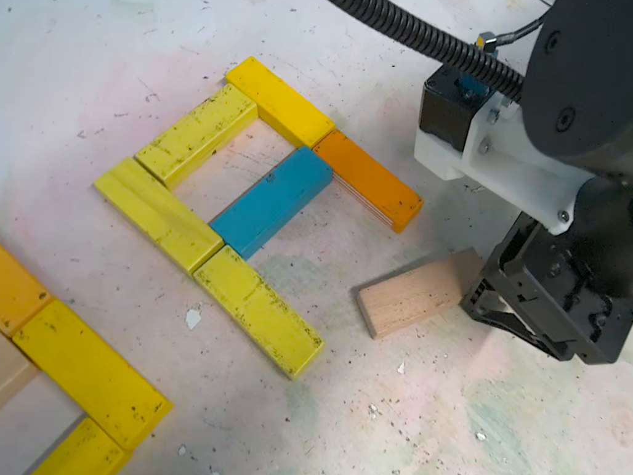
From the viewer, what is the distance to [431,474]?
0.766 ft

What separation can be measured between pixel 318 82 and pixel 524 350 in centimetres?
25.8

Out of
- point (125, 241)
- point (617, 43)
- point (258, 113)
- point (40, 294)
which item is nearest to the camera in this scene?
point (617, 43)

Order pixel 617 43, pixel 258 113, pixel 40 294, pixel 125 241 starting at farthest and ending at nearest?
pixel 258 113 → pixel 125 241 → pixel 40 294 → pixel 617 43

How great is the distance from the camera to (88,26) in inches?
14.87

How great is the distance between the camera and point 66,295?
0.922 feet

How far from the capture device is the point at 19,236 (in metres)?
0.298

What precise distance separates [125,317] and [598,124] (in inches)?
10.59

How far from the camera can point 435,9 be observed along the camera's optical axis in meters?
0.402

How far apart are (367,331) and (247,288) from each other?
0.081 m

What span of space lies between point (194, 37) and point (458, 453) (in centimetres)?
36.4

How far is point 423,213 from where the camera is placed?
1.011 ft

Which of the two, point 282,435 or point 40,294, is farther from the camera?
point 40,294

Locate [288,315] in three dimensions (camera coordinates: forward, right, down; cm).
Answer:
(26.1, -1.6, 4.6)

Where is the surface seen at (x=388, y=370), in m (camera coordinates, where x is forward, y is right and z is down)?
(0.259, 0.047, 0.081)

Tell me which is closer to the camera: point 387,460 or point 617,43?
point 617,43

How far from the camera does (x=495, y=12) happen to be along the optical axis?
404mm

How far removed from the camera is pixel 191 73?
14.19 inches

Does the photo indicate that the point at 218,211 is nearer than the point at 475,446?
No

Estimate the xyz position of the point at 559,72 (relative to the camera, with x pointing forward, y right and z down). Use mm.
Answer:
(108, 67, -42)

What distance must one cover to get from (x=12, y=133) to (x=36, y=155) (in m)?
0.026

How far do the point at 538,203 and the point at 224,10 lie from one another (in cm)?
32.7

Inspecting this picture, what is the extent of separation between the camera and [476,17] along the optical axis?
0.399 metres
